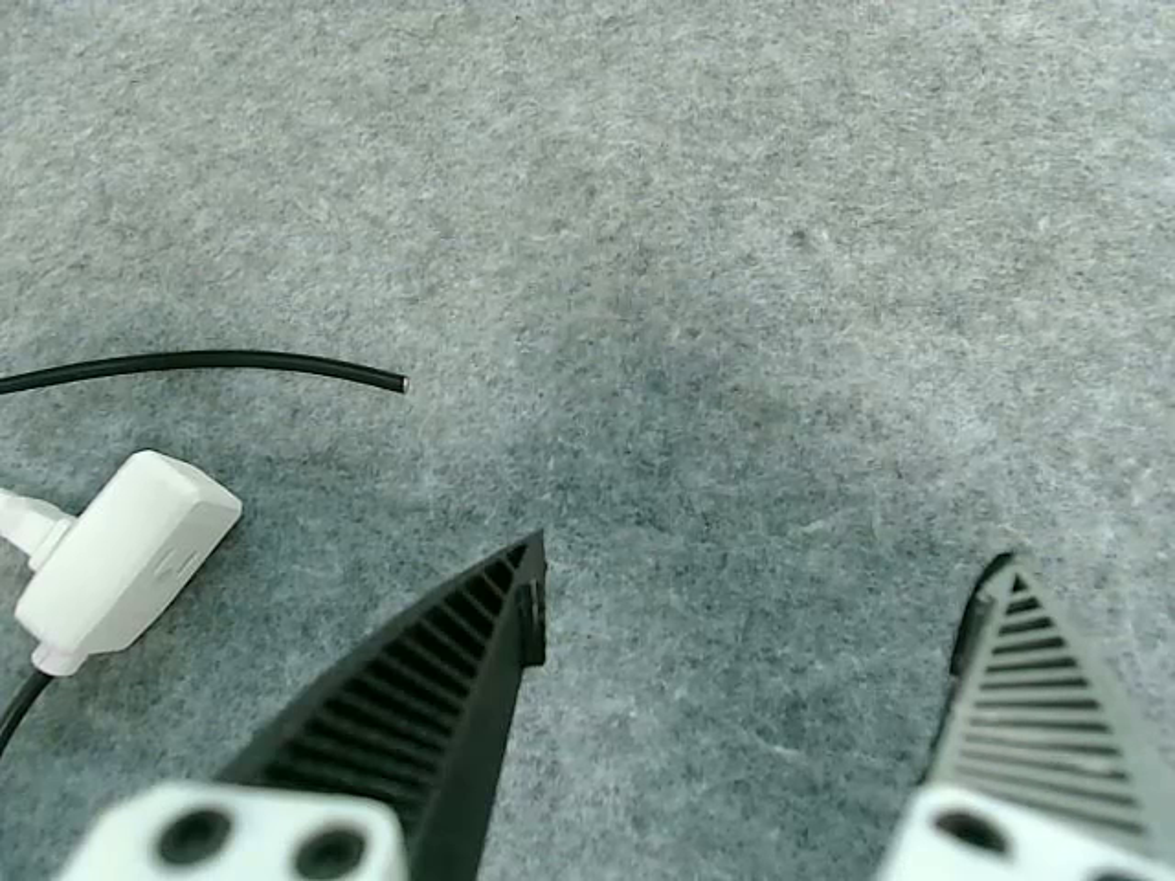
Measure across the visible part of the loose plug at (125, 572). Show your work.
True span ~ 3.1 cm
Edge pixels: (70, 528), (167, 607)
Span in pixels = sqrt((167 - 70)**2 + (607 - 528)**2) = 125 px
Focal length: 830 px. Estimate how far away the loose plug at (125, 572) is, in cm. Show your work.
Depth = focal length * true span / span in pixels = 830 * 3.1 / 125 = 20.6 cm
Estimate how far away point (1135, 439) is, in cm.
21.3
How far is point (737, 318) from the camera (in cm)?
23.5
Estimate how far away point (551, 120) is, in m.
0.27
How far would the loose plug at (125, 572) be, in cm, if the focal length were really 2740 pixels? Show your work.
Depth = focal length * true span / span in pixels = 2740 * 3.1 / 125 = 68.0 cm
